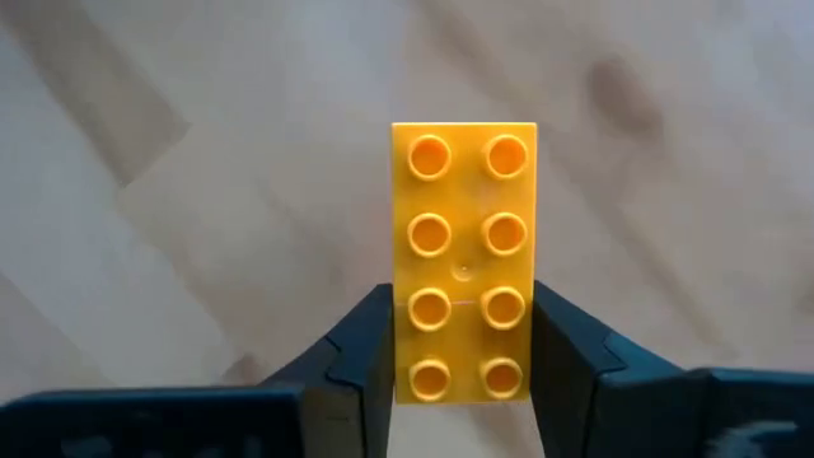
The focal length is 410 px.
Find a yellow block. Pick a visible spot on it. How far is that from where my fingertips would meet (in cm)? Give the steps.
Where the fingertips would meet: pixel (454, 299), depth ~ 10.9 cm
Yellow block: pixel (464, 163), depth ~ 8.8 cm
Forward = object depth - fingertip depth = 8.8 - 10.9 = -2.1 cm
Right of the fingertips ~ 0.0 cm
Down from the fingertips ~ -3.2 cm
Total distance = sqrt(forward**2 + right**2 + down**2) = sqrt((-2.1)**2 + 0.0**2 + (-3.2)**2) = 3.8 cm
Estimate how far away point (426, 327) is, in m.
0.087
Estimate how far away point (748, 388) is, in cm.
3.8
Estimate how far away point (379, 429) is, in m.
0.082
